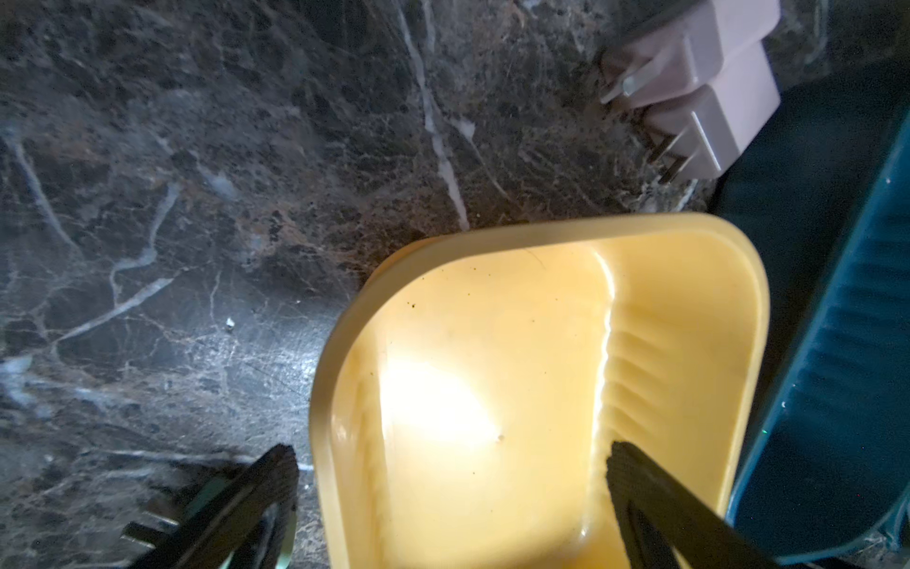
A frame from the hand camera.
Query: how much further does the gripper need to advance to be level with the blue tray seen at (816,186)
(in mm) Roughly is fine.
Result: 73 mm
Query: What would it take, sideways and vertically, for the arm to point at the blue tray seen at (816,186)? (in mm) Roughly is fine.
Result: Right: 155 mm; up: 60 mm
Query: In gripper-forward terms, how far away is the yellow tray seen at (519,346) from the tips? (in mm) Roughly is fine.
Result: 73 mm
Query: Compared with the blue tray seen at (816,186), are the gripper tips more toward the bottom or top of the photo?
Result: Bottom
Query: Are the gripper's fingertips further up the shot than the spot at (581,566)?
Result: Yes
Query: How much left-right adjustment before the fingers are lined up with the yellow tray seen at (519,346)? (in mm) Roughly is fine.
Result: Right: 38 mm
